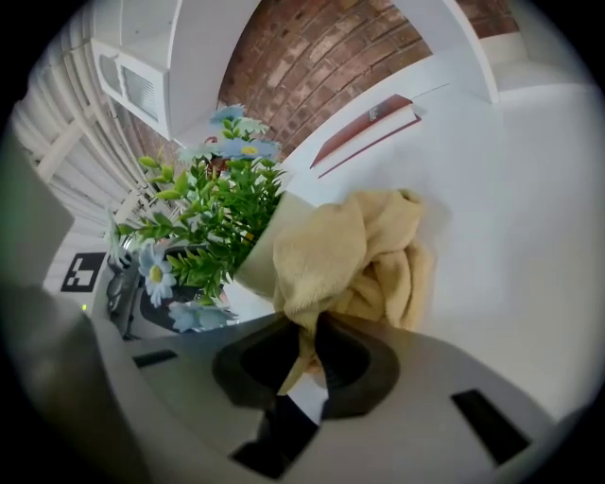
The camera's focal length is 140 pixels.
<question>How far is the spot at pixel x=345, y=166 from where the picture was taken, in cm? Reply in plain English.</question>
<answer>The spot at pixel x=345, y=166 appears at a camera distance of 27.5 cm.</answer>
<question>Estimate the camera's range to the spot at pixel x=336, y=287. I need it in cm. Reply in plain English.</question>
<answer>The distance between the lens and the spot at pixel x=336, y=287 is 8.9 cm.</answer>
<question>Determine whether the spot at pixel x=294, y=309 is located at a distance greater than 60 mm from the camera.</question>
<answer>Yes.</answer>
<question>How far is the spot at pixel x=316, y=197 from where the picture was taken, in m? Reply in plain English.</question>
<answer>The spot at pixel x=316, y=197 has a depth from the camera of 0.297 m.</answer>
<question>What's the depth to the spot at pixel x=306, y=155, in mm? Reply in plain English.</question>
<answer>Relative to the camera, the spot at pixel x=306, y=155 sits at a depth of 543 mm.</answer>
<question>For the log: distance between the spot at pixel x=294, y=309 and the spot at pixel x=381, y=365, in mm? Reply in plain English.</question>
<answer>The real-world distance between the spot at pixel x=294, y=309 and the spot at pixel x=381, y=365 is approximately 61 mm.</answer>
